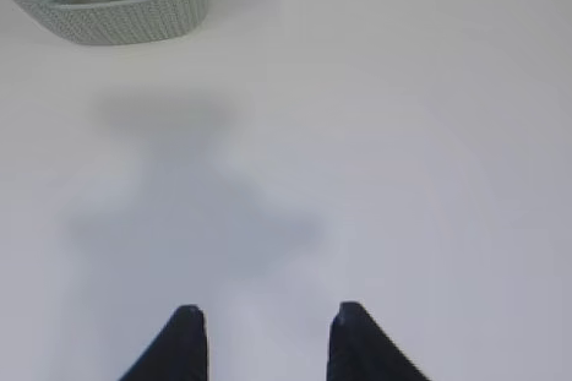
Input: Seen from my wrist camera, is the basket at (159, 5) above or below my line, and how far (centimetres)? Round it.
Output: up 2 centimetres
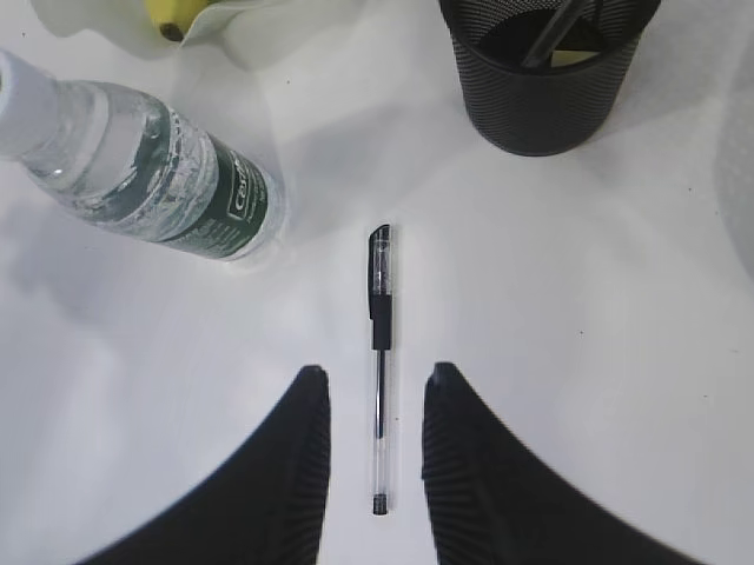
Input: Seen from my wrist camera, is the bottle above or below my line, and how far (centimetres)? Round it.
Output: up 2 centimetres
